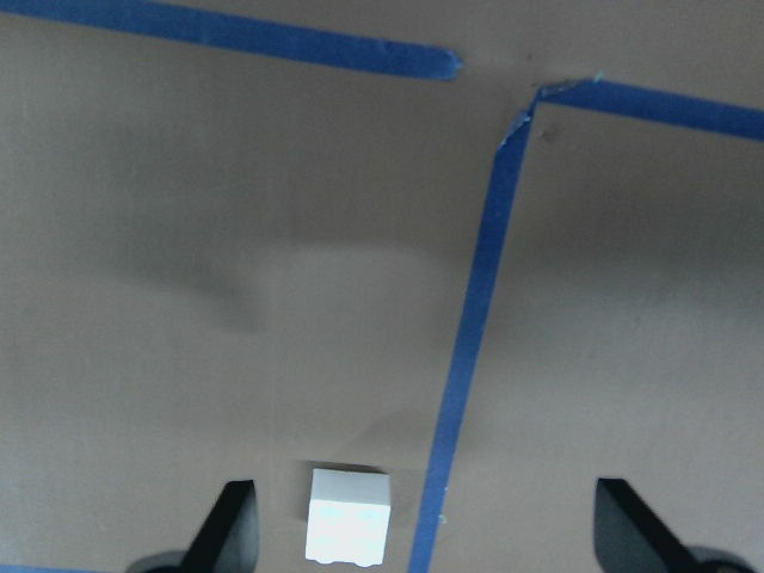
How far away along the pointing direction is the block from the gripper fingertips? A rough figure will do.
Answer: 2 in
Sideways distance, fingertips to the block? A rough figure will do.
Answer: 1 in to the left
